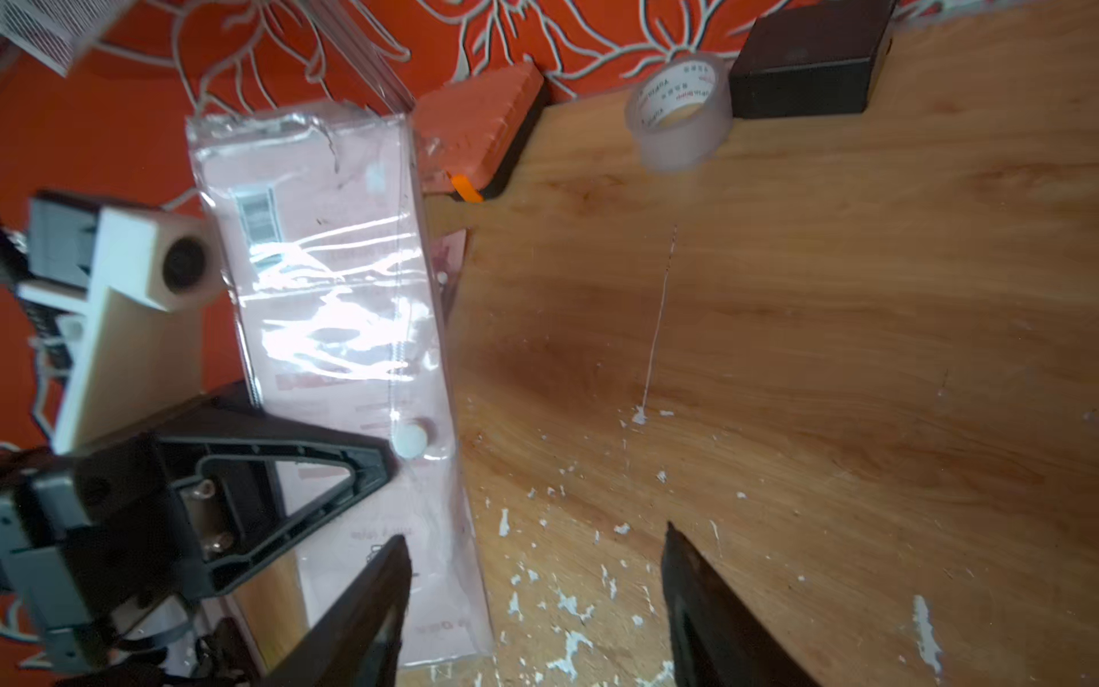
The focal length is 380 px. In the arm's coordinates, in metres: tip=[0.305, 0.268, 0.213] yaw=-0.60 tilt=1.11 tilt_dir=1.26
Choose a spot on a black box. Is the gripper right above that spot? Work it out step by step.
Black box: at (807, 65)
Spot straight below the gripper: (697, 582)
Gap right in the picture ~ 0.162 m
Gap up in the picture ~ 0.325 m
Picture right, in the arm's axes = (cos(yaw), sin(yaw)) = (cos(-0.60), sin(-0.60)) = (0.825, -0.565)
Picture up, in the arm's axes = (-sin(yaw), cos(yaw)) = (0.565, 0.825)
Move = gap right * picture right + gap up * picture up = 0.162 * (0.825, -0.565) + 0.325 * (0.565, 0.825) = (0.317, 0.177) m
Goal = tip + move = (0.305, 0.268) + (0.317, 0.177) = (0.622, 0.445) m
Distance to move = sqrt(0.317**2 + 0.177**2) = 0.363 m
Lined up (within 0.02 m)? 0.363 >= 0.02, so no
